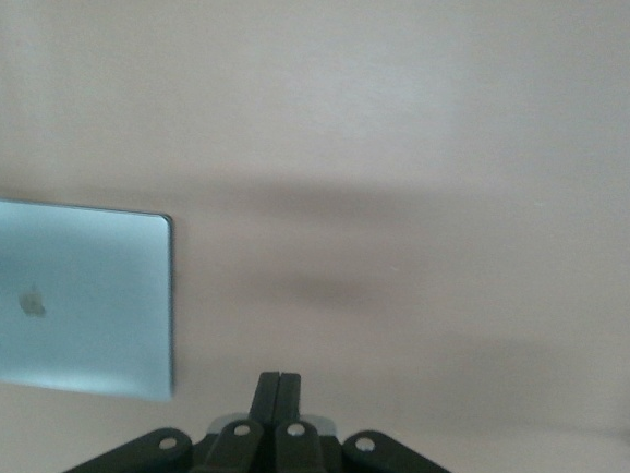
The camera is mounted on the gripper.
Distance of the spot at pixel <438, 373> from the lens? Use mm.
444
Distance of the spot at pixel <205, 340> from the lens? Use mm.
451
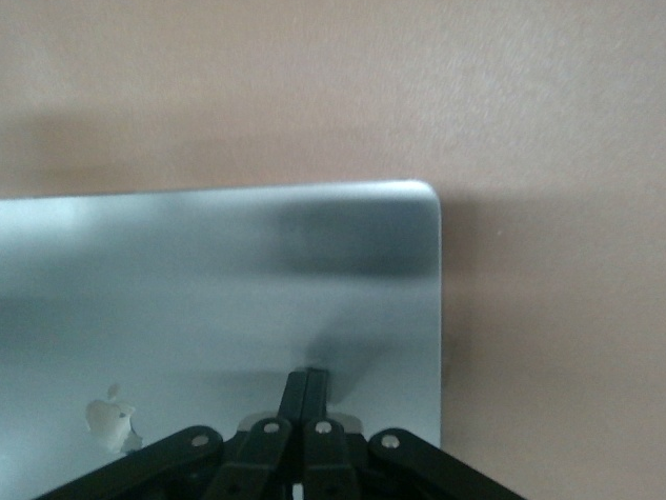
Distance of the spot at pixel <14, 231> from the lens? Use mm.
183
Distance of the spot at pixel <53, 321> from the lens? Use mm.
188
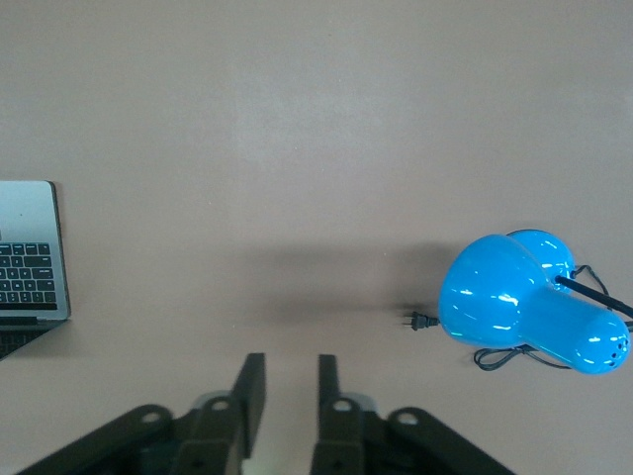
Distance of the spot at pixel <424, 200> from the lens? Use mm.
554
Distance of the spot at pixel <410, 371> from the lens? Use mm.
599
